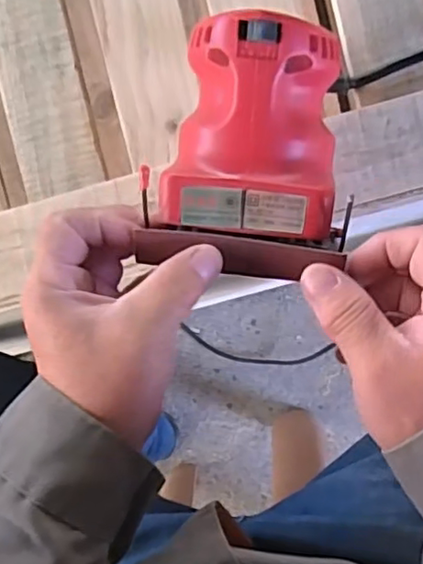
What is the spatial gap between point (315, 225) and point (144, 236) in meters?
0.090

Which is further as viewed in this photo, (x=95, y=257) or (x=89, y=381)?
(x=95, y=257)

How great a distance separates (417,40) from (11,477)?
1.241ft

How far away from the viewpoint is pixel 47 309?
1.032ft

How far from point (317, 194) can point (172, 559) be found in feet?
0.702

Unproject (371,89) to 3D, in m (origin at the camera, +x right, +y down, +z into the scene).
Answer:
(0.110, -0.130, 0.436)

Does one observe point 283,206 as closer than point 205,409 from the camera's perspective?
Yes

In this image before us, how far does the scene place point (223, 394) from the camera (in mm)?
979

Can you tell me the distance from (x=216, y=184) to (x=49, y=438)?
0.153 metres

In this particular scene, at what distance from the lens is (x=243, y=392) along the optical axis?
973 mm

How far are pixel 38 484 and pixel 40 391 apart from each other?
47 millimetres

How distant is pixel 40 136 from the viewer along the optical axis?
472 mm

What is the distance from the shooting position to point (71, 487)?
297 mm

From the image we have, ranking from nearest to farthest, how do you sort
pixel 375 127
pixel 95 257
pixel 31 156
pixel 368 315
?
pixel 368 315
pixel 95 257
pixel 375 127
pixel 31 156

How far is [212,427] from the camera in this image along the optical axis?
38.60 inches

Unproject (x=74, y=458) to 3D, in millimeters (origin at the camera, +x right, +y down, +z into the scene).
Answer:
(-67, 88, 298)

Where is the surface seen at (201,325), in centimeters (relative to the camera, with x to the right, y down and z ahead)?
(-1.6, 7.1, 98.4)

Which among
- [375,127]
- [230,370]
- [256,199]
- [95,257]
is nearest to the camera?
[256,199]

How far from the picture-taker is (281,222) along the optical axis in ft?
1.060

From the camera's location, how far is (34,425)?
0.307 meters

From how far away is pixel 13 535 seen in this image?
0.968 ft

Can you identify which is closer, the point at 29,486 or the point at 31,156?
the point at 29,486

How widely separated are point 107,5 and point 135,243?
0.731 ft
